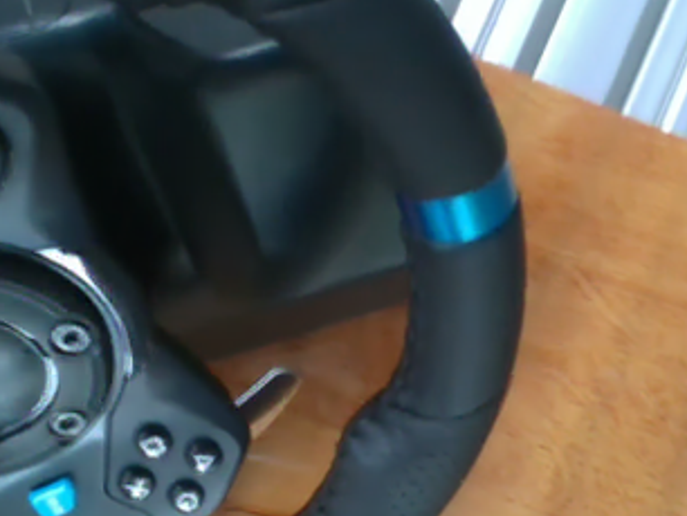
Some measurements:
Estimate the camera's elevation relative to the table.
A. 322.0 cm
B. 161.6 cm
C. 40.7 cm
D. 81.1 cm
C.
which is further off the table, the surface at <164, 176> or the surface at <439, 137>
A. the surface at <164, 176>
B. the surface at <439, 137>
B.
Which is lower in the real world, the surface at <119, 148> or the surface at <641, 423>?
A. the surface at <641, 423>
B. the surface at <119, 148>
A.
